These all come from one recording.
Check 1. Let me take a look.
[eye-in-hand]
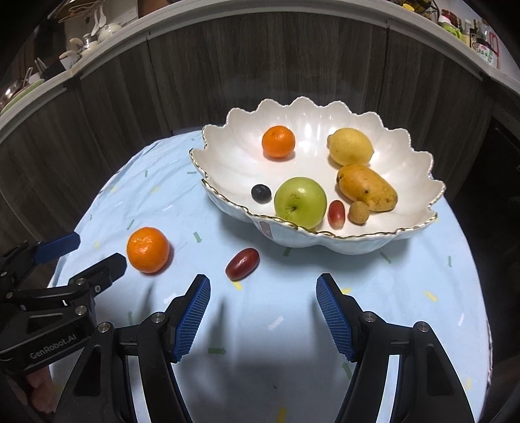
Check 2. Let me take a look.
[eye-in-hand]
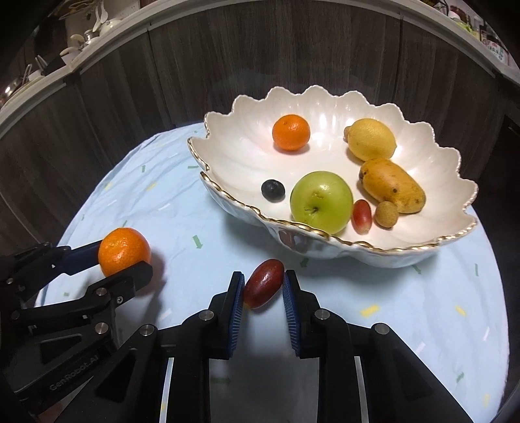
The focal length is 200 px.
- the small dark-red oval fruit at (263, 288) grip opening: 0.7 inches
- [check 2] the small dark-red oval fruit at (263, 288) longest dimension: 1.4 inches
